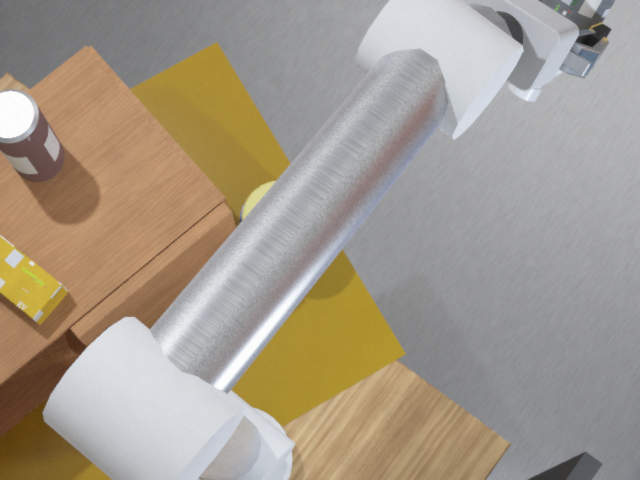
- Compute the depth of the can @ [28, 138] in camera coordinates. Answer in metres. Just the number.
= 1.23
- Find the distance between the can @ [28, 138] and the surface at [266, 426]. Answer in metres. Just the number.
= 0.36
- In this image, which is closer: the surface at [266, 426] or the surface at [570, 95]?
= surface at [266, 426]
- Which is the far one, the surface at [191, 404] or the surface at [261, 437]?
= surface at [261, 437]
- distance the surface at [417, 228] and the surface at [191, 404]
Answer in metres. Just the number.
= 1.73
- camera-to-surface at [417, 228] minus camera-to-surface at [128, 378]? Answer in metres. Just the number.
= 1.70
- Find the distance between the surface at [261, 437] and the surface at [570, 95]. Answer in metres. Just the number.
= 1.48
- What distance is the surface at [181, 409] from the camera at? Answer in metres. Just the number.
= 0.80
